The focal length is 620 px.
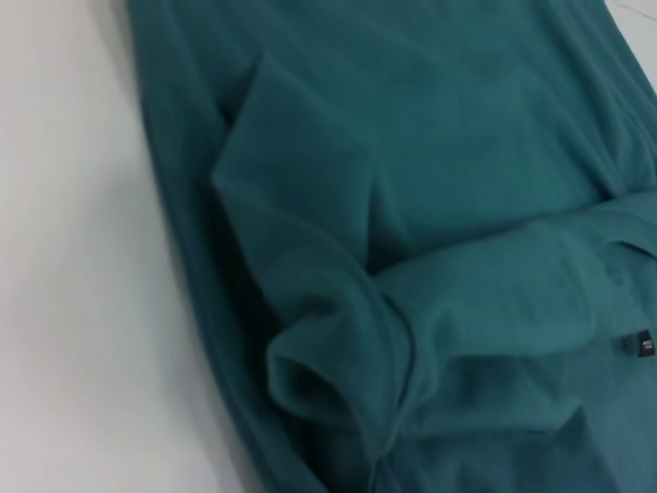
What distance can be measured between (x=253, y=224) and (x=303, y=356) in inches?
2.19

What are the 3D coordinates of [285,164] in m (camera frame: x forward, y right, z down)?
(0.228, -0.013, -0.031)

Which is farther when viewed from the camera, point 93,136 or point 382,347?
point 93,136

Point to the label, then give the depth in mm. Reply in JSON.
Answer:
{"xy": [646, 346], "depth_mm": 353}

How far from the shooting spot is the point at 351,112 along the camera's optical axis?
0.283 metres

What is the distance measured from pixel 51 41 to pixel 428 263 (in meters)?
0.144

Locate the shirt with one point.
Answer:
(390, 258)

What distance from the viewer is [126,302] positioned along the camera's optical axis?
0.190 m

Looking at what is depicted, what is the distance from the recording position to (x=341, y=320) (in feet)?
0.501

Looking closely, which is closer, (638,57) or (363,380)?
(363,380)

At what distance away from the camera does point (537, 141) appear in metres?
0.371

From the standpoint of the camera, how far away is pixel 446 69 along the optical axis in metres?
0.340

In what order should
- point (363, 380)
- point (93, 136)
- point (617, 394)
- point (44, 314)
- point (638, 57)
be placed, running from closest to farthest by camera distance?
point (363, 380) → point (44, 314) → point (93, 136) → point (617, 394) → point (638, 57)

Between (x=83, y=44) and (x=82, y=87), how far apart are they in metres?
0.018

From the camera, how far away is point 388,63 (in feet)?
1.033

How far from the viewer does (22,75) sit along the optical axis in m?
0.198

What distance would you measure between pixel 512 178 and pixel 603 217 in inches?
3.13

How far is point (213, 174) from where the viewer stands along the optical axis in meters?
0.210

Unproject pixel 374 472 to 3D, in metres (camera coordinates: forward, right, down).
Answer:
(0.204, 0.017, 0.072)
